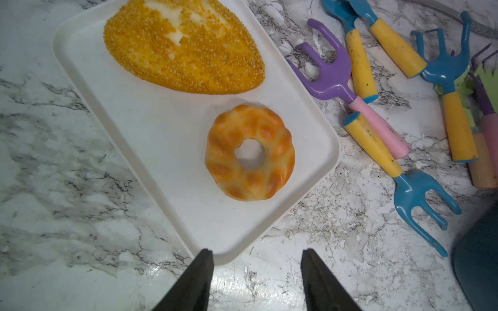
Operator: Suppose the image is cut down the middle and the two halves trade places. Would the yellow handle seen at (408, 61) then sit in the left-hand half?
(a) yes
(b) no
Robot: a
Operator: If a robot asked for the leftmost of the yellow handle and the doughnut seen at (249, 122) picked the yellow handle, did it make a mistake?
(a) no
(b) yes
Robot: b
Operator: A card covers exactly one half of the image, left or right. Which half must it be if the part of the white tray seen at (156, 121) is hidden?
(a) right
(b) left
Robot: b
Operator: After applying np.flipud to the image, which would appear lower, the yellow handle or the doughnut?
(a) the yellow handle
(b) the doughnut
Robot: a
